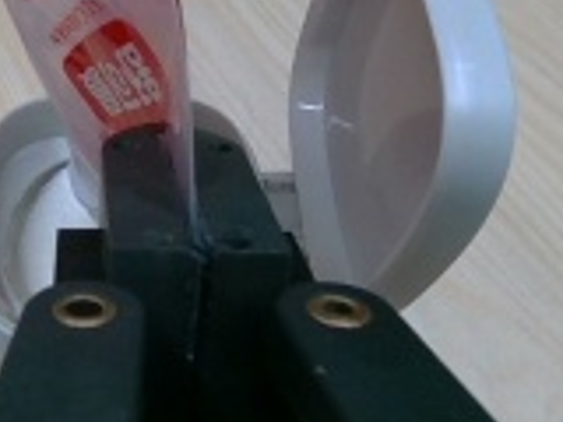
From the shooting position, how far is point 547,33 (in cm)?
39.8

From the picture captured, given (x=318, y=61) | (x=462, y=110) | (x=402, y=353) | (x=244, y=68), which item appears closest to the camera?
(x=402, y=353)

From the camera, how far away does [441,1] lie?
135 millimetres

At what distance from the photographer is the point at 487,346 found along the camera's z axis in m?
0.306

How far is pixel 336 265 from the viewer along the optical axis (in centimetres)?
18.2

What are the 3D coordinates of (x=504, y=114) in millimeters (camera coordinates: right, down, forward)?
(34, -16, 130)

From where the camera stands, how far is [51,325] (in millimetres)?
69

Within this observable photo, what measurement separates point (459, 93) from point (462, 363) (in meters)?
0.190

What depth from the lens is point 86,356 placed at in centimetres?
6.6

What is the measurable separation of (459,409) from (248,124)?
280 millimetres

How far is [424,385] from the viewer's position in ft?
0.225

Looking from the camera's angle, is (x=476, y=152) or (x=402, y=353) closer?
(x=402, y=353)

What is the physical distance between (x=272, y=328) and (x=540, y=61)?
34.0 cm

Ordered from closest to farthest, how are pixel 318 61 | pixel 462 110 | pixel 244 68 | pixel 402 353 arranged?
pixel 402 353
pixel 462 110
pixel 318 61
pixel 244 68

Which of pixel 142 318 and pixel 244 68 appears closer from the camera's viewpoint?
pixel 142 318

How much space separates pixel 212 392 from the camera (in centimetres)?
8.5

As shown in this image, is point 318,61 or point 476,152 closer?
point 476,152

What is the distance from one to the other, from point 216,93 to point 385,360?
0.286 m

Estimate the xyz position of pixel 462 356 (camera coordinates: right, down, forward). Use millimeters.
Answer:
(62, 51, 302)

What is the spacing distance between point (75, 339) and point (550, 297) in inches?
11.00

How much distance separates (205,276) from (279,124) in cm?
26.2

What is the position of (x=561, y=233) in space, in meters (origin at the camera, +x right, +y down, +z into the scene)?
(0.107, 0.008, 0.338)

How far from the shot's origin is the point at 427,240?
0.139m
